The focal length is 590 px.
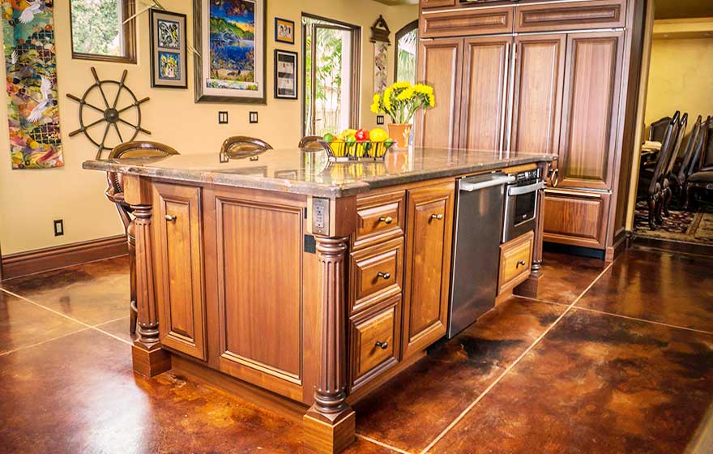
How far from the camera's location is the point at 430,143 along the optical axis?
5.29 m

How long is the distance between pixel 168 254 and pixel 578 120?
347 centimetres

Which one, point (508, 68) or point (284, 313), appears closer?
point (284, 313)

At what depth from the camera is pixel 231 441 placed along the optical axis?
2.00 metres

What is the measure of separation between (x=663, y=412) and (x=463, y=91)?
3362mm

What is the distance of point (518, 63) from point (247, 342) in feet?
11.6

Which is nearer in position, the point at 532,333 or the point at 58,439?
the point at 58,439

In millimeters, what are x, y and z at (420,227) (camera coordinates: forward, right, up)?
(2381, 255, -2)

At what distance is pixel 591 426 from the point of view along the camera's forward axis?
7.04 feet

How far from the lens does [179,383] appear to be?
8.00 feet

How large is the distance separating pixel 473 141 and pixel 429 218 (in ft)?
9.31

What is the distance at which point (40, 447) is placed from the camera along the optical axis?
194 centimetres

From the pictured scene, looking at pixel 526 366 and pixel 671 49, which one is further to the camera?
pixel 671 49

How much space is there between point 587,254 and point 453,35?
2.14 metres

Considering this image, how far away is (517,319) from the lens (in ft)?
10.8

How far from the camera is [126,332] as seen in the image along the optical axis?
3.00 m

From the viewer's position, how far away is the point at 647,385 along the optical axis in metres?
2.49

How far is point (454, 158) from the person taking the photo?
3.00m

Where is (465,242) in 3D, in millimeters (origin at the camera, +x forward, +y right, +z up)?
(2742, 503, -73)

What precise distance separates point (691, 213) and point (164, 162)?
666 cm

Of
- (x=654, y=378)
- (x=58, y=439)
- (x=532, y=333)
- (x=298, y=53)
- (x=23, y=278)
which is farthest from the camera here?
(x=298, y=53)

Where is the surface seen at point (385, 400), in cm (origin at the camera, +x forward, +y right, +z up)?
(234, 11, -68)

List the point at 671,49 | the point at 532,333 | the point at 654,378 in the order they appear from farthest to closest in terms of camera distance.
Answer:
the point at 671,49 → the point at 532,333 → the point at 654,378
